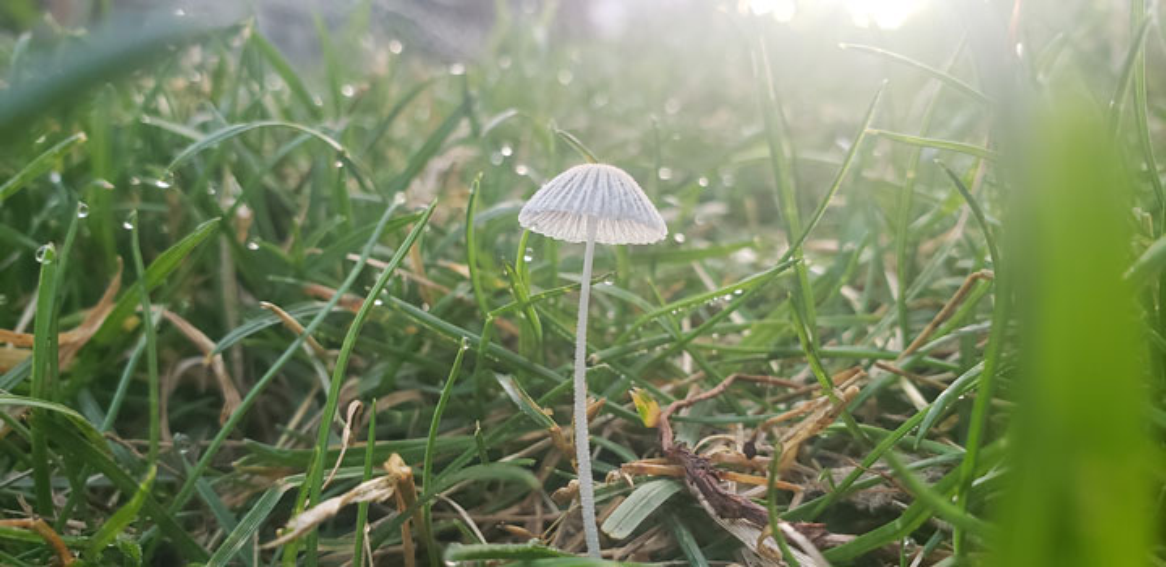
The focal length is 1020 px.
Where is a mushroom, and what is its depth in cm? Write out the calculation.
Position in the image: (590, 222)
Endpoints: (590, 553), (593, 164)
Size in pixels = √((593 − 590)² + (553 − 164)²) = 389 px
True size ≈ 5.3 cm
Distance = focal length × true size ÷ size in pixels = 1020 × 5.3 ÷ 389 = 13.9 cm
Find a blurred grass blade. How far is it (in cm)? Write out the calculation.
Position in the image: (922, 68)
Endpoints: (839, 44), (990, 101)
Size in pixels = √((990 − 839)² + (101 − 44)²) = 161 px
True size ≈ 2.6 cm
Distance = focal length × true size ÷ size in pixels = 1020 × 2.6 ÷ 161 = 16.5 cm
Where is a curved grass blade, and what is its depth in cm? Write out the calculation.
Position in the image: (277, 368)
Endpoints: (170, 507), (394, 206)
Size in pixels = √((394 − 170)² + (507 − 206)²) = 375 px
True size ≈ 5.8 cm
Distance = focal length × true size ÷ size in pixels = 1020 × 5.8 ÷ 375 = 15.8 cm
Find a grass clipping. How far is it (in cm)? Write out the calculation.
Position in the image: (355, 496)
Endpoints: (264, 545), (412, 473)
Size in pixels = √((412 − 264)² + (545 − 473)²) = 165 px
True size ≈ 2.3 cm
Distance = focal length × true size ÷ size in pixels = 1020 × 2.3 ÷ 165 = 14.2 cm
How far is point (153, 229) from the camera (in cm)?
23.3
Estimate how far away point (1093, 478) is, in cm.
7.2
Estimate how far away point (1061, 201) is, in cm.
6.8
